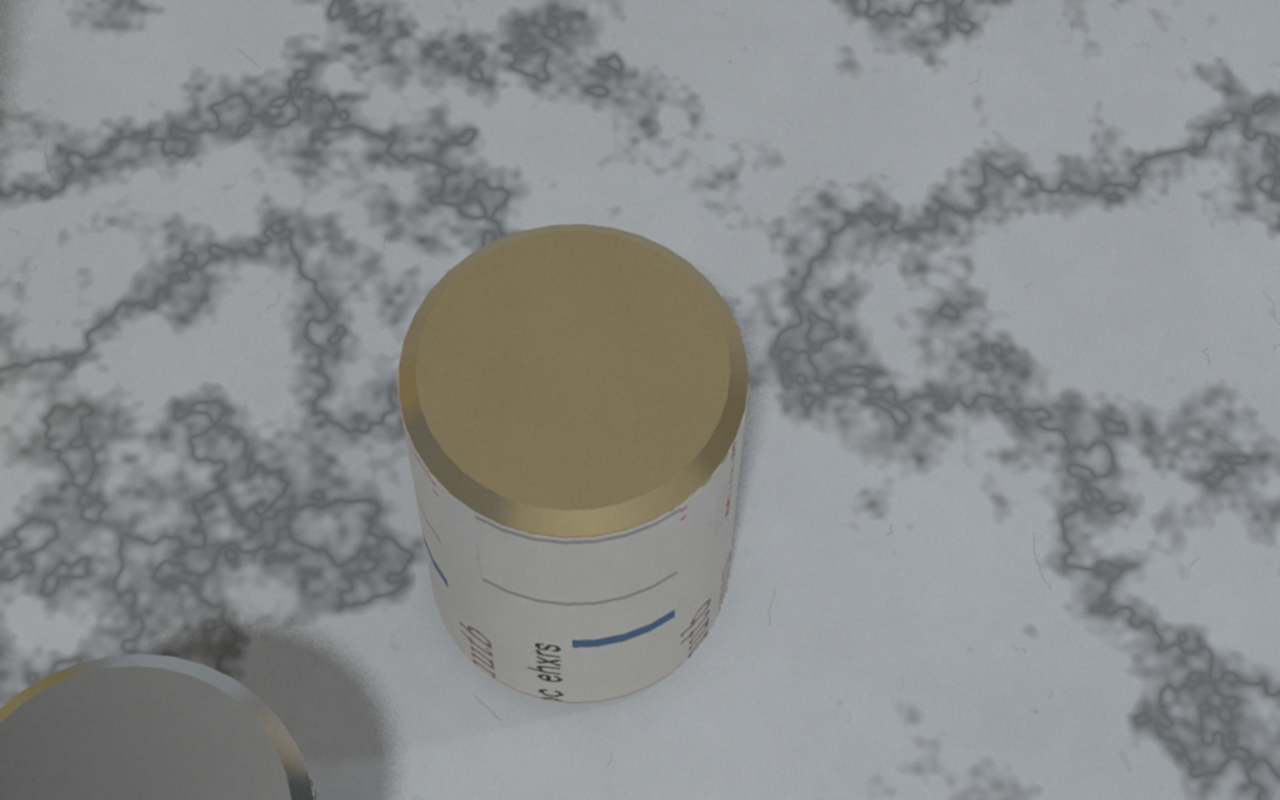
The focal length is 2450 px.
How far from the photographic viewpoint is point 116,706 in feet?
1.571

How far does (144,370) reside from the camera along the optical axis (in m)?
0.635

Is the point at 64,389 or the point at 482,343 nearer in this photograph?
the point at 482,343

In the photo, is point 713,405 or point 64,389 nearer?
point 713,405

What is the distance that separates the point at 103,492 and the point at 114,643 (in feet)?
0.135

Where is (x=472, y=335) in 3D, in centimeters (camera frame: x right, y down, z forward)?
(-3.5, -1.4, 51.6)

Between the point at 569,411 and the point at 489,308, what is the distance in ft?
0.098

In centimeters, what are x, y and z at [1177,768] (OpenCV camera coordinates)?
(12.9, 8.9, 59.0)

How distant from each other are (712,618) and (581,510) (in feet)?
0.345

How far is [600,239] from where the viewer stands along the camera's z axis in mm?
527

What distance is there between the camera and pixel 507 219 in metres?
0.656

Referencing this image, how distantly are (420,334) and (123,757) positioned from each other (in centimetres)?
10.7

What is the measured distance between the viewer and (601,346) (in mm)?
515

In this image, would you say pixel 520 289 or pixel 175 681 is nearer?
pixel 175 681

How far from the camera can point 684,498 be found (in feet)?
1.653

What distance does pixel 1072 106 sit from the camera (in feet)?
2.210

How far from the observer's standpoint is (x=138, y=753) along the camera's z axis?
0.474 meters

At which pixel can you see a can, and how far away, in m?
(575, 457), 0.503 m
